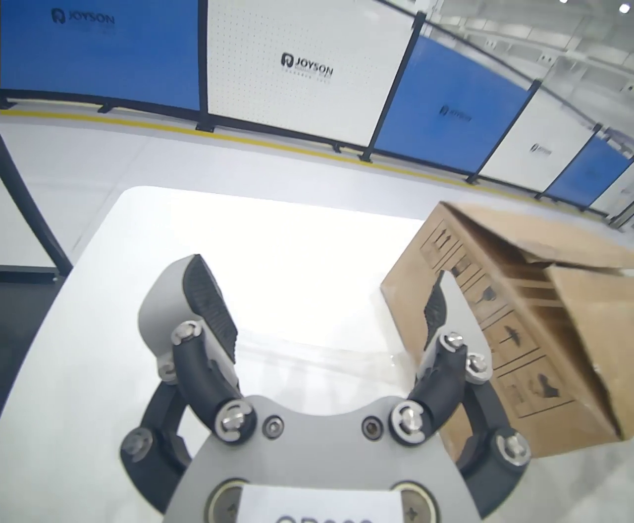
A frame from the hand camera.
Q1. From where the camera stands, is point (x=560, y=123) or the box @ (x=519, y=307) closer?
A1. The box @ (x=519, y=307)

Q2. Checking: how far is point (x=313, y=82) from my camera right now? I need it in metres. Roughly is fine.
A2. 1.8 m

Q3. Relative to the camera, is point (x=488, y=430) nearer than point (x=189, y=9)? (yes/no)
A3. Yes

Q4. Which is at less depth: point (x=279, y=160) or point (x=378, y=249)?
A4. Point (x=378, y=249)

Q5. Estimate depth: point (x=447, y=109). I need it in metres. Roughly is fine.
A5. 2.1 m

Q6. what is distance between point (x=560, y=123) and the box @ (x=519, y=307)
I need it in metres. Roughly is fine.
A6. 3.7 m

